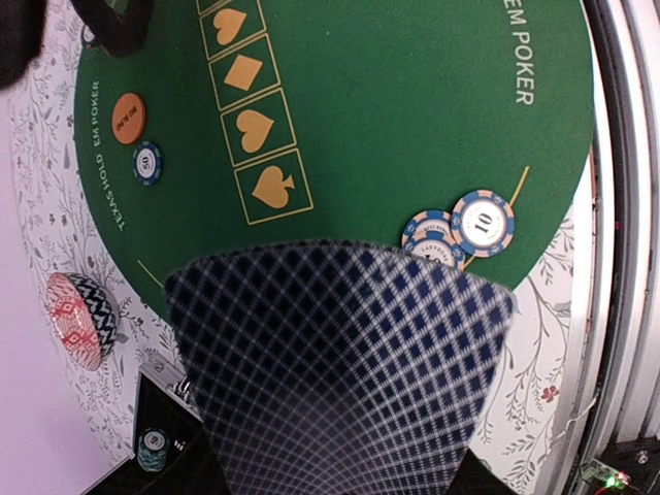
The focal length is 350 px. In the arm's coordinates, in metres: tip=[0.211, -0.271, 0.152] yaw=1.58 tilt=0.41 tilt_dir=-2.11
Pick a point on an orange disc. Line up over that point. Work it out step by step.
Orange disc: pixel (129, 113)
Spot straight below the gripper: (328, 420)
Offset right in the image ≈ -0.248 m
Offset up in the image ≈ 0.123 m
Image right, in the arm's axes = (cos(yaw), sin(yaw)) = (cos(1.58), sin(1.58)) = (-0.009, 1.000)
Image up, in the arm's axes = (-sin(yaw), cos(yaw)) = (-1.000, -0.009)
Move = offset right × image right + offset up × image up = -0.248 × (-0.009, 1.000) + 0.123 × (-1.000, -0.009) = (-0.121, -0.249) m
Target = tip + move = (0.211, -0.271) + (-0.121, -0.249) = (0.090, -0.520) m
Distance to move = √((-0.121)² + (-0.249)²) = 0.277 m
Lined up already (within 0.02 m)? 0.277 ≥ 0.02, so no
